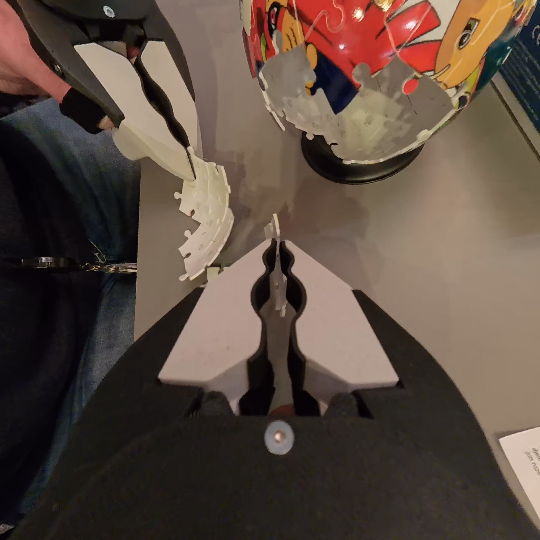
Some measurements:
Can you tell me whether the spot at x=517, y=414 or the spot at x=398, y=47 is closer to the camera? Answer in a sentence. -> The spot at x=398, y=47 is nearer the lens.
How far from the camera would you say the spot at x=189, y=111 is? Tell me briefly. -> Around 0.193m.
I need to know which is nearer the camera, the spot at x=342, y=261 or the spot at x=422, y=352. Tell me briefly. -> Should be the spot at x=422, y=352.
